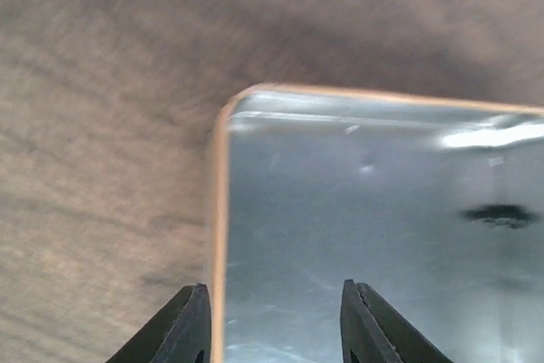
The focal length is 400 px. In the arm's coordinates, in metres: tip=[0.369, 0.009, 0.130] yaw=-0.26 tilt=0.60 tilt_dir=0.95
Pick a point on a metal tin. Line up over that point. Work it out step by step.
Metal tin: at (449, 204)
Going straight down, the gripper lands at: (224, 254)
Gap right in the image ≈ 0.138 m
Gap up in the image ≈ 0.025 m
Image right, in the arm's axes = (cos(yaw), sin(yaw)) = (cos(-0.26), sin(-0.26)) = (0.966, -0.257)
Image up, in the arm's axes = (-sin(yaw), cos(yaw)) = (0.257, 0.966)
Move = gap right * image right + gap up * image up = 0.138 * (0.966, -0.257) + 0.025 * (0.257, 0.966) = (0.140, -0.011) m
New position = tip + move = (0.369, 0.009) + (0.140, -0.011) = (0.509, -0.002) m
Distance to move = sqrt(0.140^2 + (-0.011)^2) = 0.140 m
Lined up to begin with (within 0.02 m)? 0.140 >= 0.02, so no
